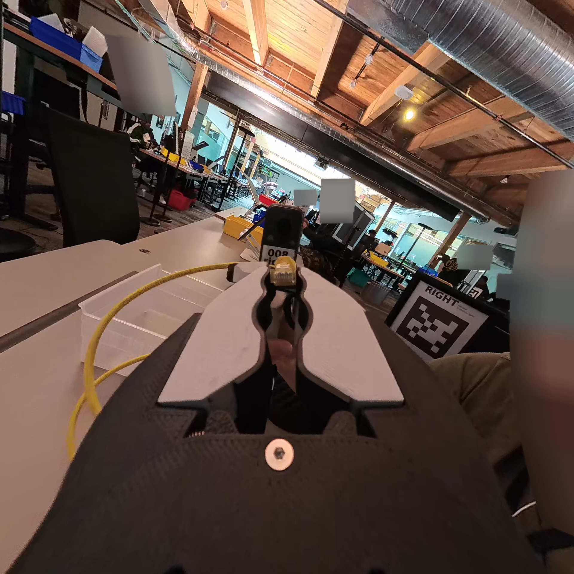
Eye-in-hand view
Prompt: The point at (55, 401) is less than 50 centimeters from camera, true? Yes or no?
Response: Yes

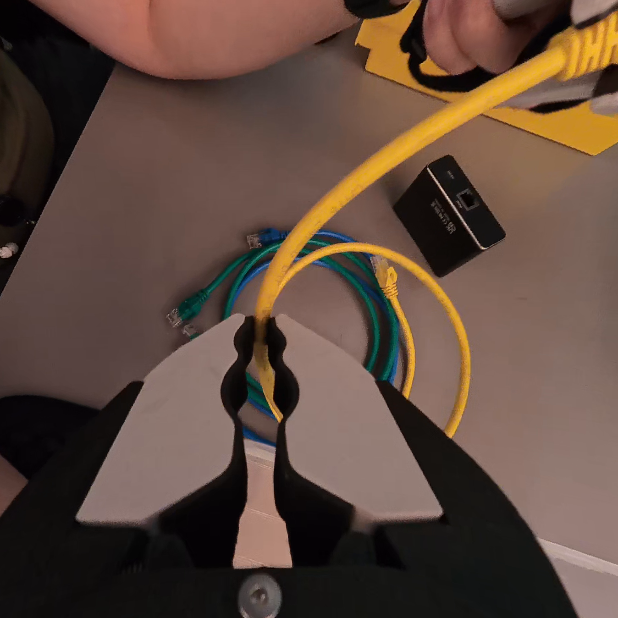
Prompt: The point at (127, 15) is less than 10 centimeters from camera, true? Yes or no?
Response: No

